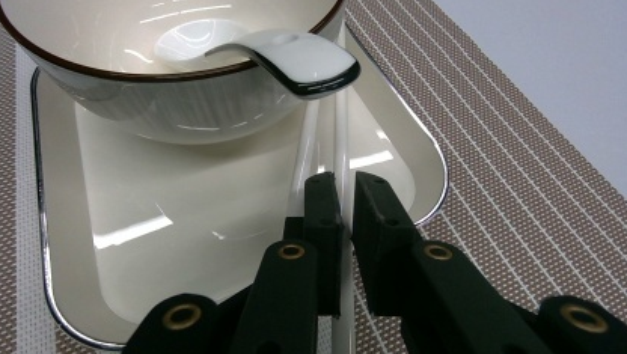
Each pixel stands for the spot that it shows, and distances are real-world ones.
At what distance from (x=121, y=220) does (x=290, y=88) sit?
0.339 feet

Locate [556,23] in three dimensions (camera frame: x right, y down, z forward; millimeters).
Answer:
(169, -107, 225)

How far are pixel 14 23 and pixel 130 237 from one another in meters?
0.077

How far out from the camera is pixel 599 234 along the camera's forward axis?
5.72 inches

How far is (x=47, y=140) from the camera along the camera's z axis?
5.18 inches

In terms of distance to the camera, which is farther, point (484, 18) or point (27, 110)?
point (484, 18)

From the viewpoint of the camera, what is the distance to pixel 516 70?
0.198 metres

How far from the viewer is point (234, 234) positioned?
132 millimetres

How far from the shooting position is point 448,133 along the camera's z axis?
0.553 ft

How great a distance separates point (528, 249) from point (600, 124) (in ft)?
0.327

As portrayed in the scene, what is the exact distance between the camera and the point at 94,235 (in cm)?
12.8

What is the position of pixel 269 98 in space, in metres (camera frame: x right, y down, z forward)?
(-0.014, -0.025, 0.104)

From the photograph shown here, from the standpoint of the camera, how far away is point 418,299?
0.067m

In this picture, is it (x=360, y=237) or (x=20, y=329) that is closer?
(x=360, y=237)

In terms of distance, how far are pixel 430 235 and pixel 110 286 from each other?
12.7cm

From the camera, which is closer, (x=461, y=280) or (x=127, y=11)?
(x=461, y=280)

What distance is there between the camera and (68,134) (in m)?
0.146

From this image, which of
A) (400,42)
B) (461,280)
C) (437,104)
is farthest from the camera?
(400,42)

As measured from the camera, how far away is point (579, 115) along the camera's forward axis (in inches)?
7.19

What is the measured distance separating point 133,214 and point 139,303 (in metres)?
0.036

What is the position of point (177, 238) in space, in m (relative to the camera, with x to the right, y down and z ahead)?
(-0.054, 0.025, 0.130)

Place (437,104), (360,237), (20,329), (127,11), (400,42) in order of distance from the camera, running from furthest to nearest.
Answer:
(400,42) > (437,104) > (127,11) > (20,329) > (360,237)

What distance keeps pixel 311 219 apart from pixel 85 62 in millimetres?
110
